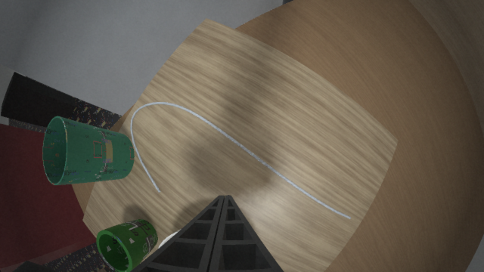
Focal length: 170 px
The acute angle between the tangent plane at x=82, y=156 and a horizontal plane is 90°.
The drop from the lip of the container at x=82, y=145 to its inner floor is 4.0 inches.
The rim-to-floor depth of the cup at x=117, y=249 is 2.6 inches.
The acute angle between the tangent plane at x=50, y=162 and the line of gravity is 0°.
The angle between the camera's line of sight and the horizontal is 82°.
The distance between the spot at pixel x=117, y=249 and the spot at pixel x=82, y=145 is 5.4 inches.
